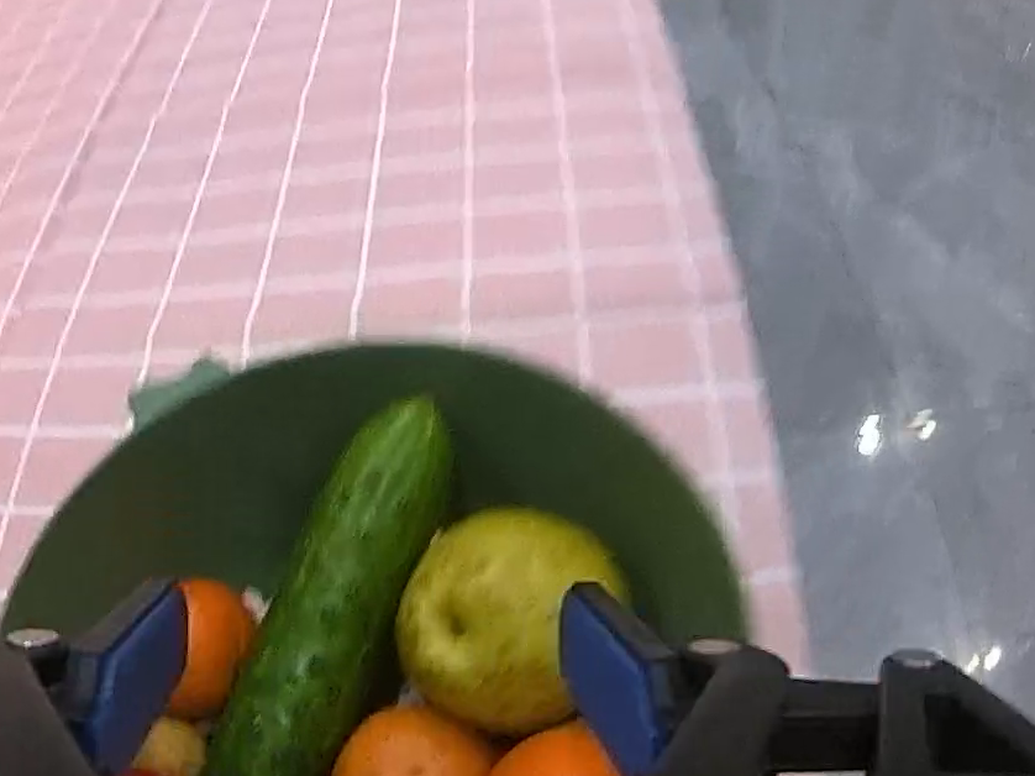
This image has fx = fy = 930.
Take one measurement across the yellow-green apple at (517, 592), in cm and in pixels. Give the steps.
Real span ≈ 6.1 cm
Edge pixels: (454, 721), (557, 514)
Span in pixels = √((557 - 454)² + (721 - 514)²) = 231 px
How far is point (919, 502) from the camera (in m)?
0.692
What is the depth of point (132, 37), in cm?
60.3
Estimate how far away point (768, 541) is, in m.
0.287
